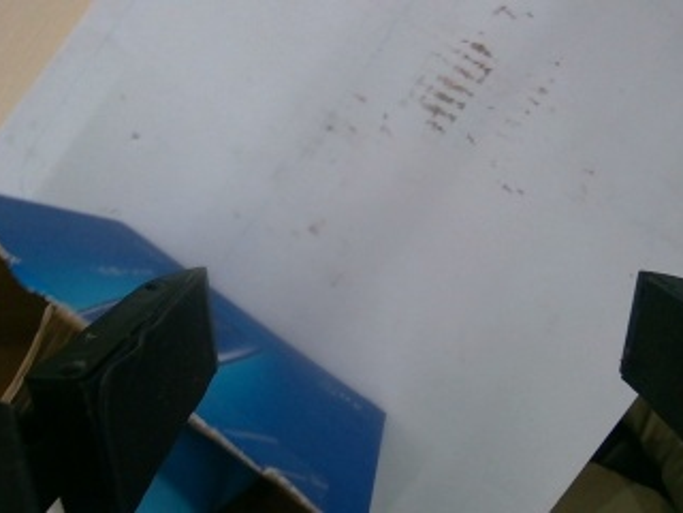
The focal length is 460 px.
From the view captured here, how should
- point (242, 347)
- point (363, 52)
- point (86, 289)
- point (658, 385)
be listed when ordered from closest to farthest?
point (658, 385)
point (86, 289)
point (242, 347)
point (363, 52)

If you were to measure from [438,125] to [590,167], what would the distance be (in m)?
0.113

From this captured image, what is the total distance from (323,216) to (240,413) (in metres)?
0.176

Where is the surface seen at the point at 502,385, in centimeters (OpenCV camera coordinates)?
(11.5, 9.2, 32.3)

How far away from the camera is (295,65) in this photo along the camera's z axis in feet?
1.143

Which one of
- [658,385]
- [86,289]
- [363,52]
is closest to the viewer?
[658,385]

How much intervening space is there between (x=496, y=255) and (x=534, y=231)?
0.032m

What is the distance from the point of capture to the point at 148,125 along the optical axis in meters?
0.361

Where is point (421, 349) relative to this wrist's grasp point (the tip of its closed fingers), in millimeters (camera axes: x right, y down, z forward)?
(41, 59, 218)

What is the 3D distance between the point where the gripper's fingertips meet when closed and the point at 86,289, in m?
0.162

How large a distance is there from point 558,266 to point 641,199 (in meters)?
0.076

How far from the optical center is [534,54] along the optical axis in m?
0.328

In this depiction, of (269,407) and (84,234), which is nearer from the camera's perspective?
(269,407)

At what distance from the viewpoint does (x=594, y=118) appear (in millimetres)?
322

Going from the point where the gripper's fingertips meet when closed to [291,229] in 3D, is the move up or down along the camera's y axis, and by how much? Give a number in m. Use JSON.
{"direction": "up", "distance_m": 0.027}

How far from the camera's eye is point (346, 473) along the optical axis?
209 mm

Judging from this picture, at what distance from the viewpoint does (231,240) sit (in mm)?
350

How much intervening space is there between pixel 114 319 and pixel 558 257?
1.017 ft

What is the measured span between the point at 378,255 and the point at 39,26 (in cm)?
33.9

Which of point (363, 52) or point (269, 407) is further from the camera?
point (363, 52)

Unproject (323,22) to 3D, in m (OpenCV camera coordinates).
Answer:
(-0.013, -0.175, 0.347)

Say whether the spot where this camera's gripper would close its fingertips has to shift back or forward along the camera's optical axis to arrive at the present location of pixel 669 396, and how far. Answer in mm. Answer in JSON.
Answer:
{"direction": "back", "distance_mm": 34}

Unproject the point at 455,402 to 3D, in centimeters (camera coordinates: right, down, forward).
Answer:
(8.2, 10.5, 32.7)

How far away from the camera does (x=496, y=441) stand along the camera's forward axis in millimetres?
323

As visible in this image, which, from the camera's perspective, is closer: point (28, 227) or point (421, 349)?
point (28, 227)

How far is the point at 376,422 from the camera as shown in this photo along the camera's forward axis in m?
0.302

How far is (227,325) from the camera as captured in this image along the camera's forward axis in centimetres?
29.2
